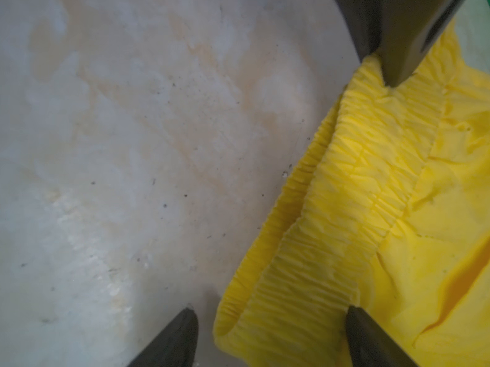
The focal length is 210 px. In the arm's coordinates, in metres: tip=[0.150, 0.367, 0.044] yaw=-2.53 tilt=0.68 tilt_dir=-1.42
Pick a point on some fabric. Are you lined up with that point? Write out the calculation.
Fabric: pixel (418, 225)
Spot straight below the gripper: (284, 309)
Gap right in the picture ≈ 0.073 m
Gap up in the picture ≈ 0.034 m
Picture right, in the arm's axes = (cos(yaw), sin(yaw)) = (cos(-2.53), sin(-2.53)) = (-0.819, -0.574)
Picture up, in the arm's axes = (-sin(yaw), cos(yaw)) = (0.574, -0.819)
Move = gap right × picture right + gap up × picture up = 0.073 × (-0.819, -0.574) + 0.034 × (0.574, -0.819) = (-0.040, -0.070) m
New position = tip + move = (0.150, 0.367) + (-0.040, -0.070) = (0.110, 0.297) m
Distance to move = √((-0.040)² + (-0.070)²) = 0.081 m
Lined up (within 0.02 m)? 0.081 ≥ 0.02, so no
